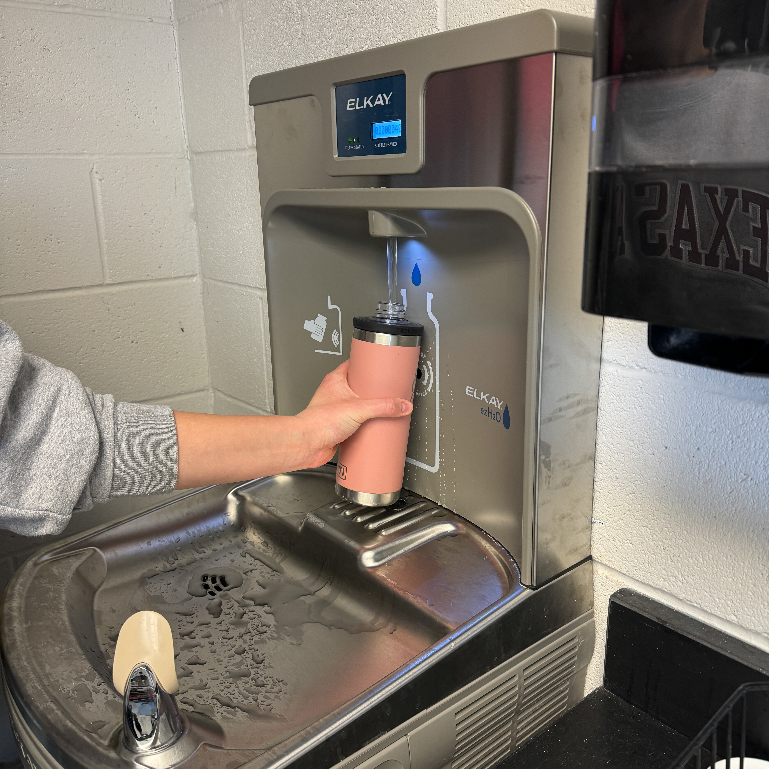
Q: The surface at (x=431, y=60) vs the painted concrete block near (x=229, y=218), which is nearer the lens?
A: The surface at (x=431, y=60)
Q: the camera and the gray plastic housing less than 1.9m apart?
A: Yes
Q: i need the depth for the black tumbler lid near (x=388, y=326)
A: Around 1.030m
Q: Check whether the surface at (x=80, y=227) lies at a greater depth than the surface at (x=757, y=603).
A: Yes
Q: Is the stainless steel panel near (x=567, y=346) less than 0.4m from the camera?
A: No
